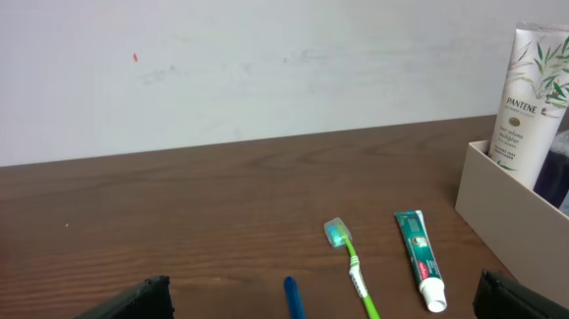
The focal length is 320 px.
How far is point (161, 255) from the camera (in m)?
0.360
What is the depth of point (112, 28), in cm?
50.3
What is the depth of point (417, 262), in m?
0.308
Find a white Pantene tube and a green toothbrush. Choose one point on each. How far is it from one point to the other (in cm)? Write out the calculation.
White Pantene tube: pixel (551, 52), depth ≈ 26.1 cm
Green toothbrush: pixel (337, 232), depth ≈ 36.3 cm
Gap in the image plane ≈ 23.8 cm
Depth gap = 36.3 - 26.1 = 10.2 cm
Total distance = √(gap in the image plane² + depth gap²) = √(23.8² + 10.2²) = 25.9 cm
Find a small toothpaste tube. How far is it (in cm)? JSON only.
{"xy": [409, 219], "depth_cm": 36.7}
